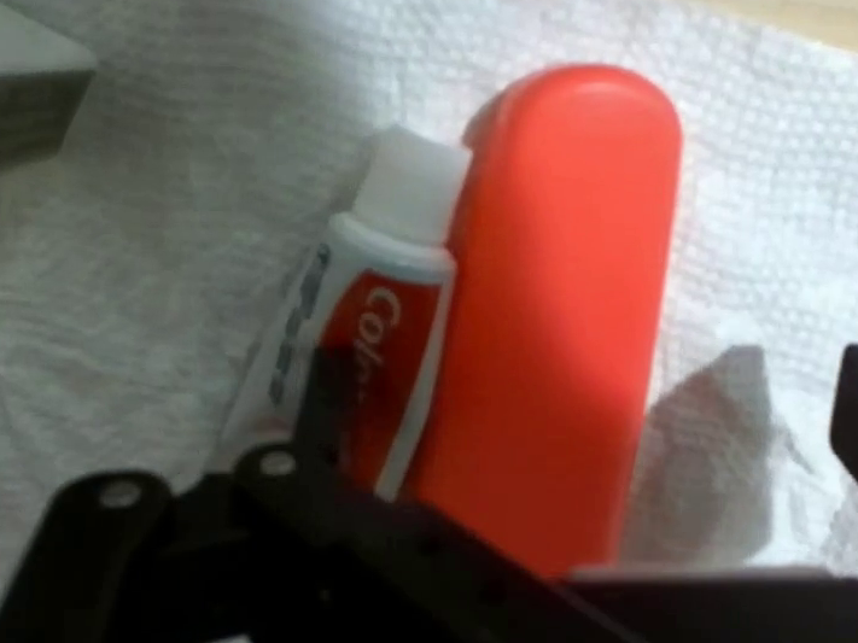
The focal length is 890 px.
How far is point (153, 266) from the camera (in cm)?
17.0
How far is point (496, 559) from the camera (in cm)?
9.1
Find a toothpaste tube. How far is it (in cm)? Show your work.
Location: (368, 294)
Endpoints: (288, 292), (441, 339)
Apparent size = √((441 - 288)² + (339 - 292)²) = 160 px
True size ≈ 2.9 cm
Depth = focal length × true size / apparent size = 890 × 2.9 / 160 = 16.1 cm
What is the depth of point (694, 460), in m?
0.190
